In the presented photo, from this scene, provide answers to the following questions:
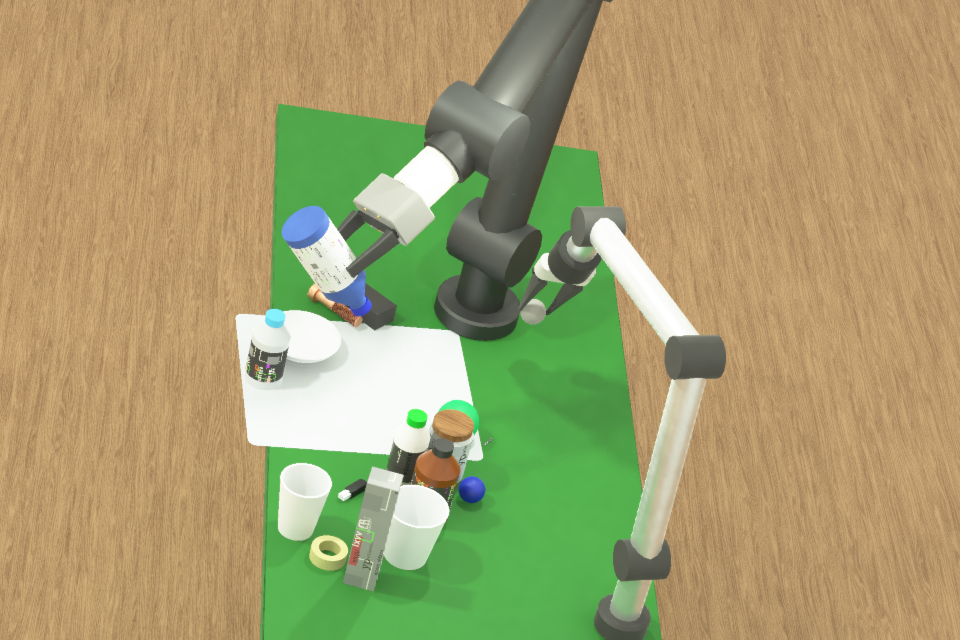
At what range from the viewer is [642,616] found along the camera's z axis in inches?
155.07

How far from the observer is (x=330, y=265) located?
12.697 feet

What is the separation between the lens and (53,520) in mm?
5089

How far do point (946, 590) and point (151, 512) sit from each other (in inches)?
61.96

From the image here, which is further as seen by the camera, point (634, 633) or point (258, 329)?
point (258, 329)

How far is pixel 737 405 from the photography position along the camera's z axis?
19.006 feet

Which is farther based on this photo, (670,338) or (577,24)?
(577,24)

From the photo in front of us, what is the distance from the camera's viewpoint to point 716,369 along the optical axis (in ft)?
12.097

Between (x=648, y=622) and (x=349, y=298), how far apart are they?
62.7cm

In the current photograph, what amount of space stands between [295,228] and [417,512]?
1.501 feet

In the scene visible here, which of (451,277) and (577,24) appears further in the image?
(451,277)

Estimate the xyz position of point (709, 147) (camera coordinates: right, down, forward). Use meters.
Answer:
(0.545, -0.410, 6.566)

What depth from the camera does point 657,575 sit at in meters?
3.869

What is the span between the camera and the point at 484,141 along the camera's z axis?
392.1 cm

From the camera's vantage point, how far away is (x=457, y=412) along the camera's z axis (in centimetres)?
410.6

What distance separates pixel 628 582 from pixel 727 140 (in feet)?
9.397

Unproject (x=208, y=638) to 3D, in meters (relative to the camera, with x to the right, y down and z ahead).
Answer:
(-0.485, 0.568, 4.932)
